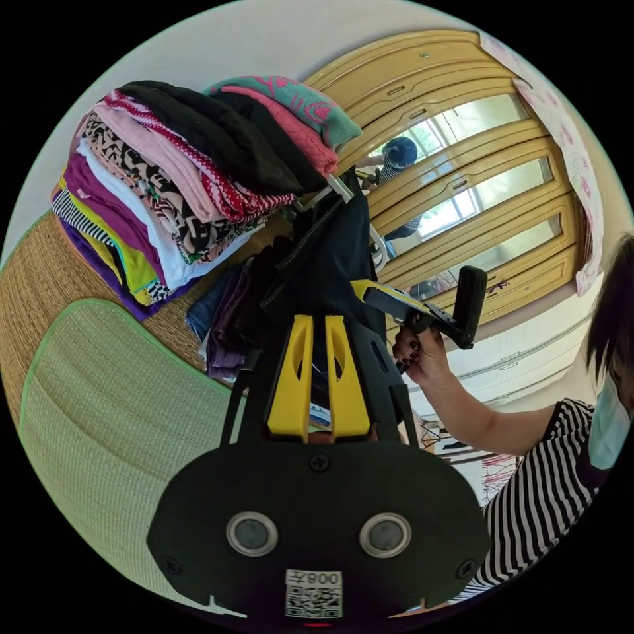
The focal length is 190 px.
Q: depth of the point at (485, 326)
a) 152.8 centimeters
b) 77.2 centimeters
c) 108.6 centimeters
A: c)
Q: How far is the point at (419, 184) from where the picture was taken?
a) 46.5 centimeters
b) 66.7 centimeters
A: b)
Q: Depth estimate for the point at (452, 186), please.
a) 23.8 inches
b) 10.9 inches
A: a)
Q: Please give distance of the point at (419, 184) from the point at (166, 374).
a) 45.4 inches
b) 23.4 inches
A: a)
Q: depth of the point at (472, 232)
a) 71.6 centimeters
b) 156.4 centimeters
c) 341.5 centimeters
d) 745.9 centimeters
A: a)
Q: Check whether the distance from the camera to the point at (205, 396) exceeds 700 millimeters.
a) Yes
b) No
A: b)
